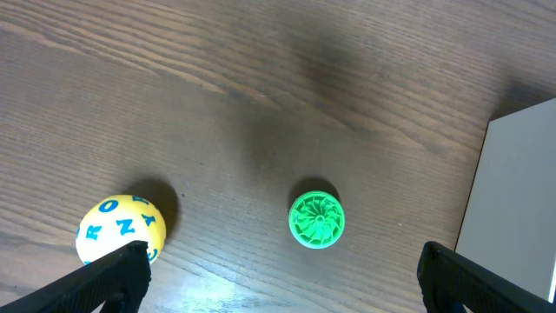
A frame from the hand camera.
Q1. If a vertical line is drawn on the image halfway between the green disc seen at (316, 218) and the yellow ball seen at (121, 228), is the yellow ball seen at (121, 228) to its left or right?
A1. left

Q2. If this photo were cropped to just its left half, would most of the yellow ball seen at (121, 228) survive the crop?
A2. yes

